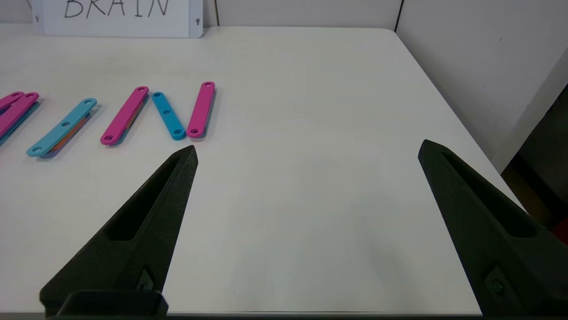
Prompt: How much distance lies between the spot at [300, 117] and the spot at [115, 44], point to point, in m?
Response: 0.431 meters.

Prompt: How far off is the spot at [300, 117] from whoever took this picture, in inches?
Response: 15.2 inches.

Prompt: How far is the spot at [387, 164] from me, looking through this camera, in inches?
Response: 12.6 inches.

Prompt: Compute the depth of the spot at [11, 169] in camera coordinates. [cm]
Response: 31.4 centimeters.

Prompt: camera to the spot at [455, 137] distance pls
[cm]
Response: 35.7 centimeters.

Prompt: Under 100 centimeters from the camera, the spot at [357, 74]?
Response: Yes.

